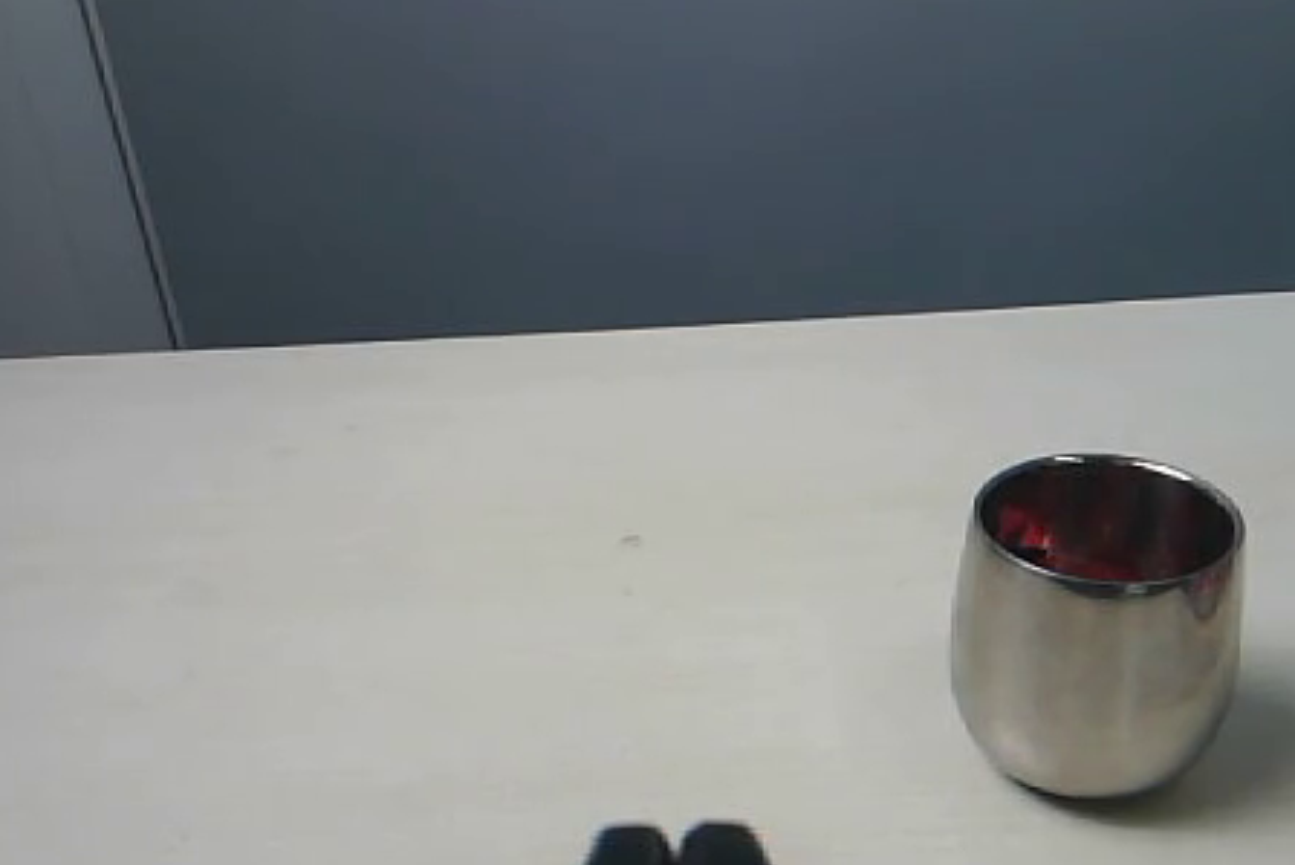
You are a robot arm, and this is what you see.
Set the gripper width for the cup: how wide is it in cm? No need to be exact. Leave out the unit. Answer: 7
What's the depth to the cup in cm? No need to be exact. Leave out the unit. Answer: 37
